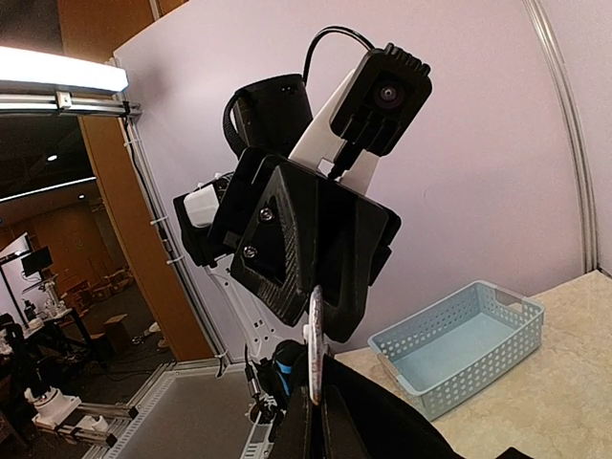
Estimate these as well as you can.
**Question:** I'm trying to figure out if point (201, 382) or point (544, 325) is closer to the camera. Which?
**Answer:** Point (544, 325)

**Question:** camera to point (552, 162) distance pls
**Answer:** 0.60 m

**Question:** Depth reading at point (217, 48)?
**Answer:** 0.64 m

**Question:** Which is farther away in this picture, point (82, 258) or point (524, 232)?
**Answer:** Point (82, 258)

**Question:** For this image, determine the depth of point (66, 322).
**Answer:** 2.75 m

**Question:** In the actual world, point (524, 232) is how far from point (82, 258)?
**Answer:** 5.38 m

